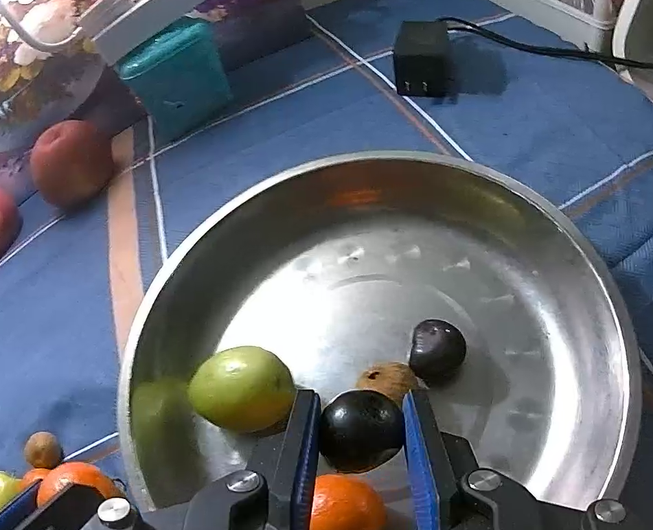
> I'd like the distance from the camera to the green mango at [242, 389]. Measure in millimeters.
roughly 165 mm
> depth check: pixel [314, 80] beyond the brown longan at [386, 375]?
yes
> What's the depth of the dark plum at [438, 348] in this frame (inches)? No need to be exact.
roughly 7 in
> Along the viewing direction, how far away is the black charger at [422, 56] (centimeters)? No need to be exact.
roughly 27 cm
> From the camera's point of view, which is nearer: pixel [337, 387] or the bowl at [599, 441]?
the bowl at [599, 441]
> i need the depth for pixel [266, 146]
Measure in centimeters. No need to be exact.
roughly 30 cm
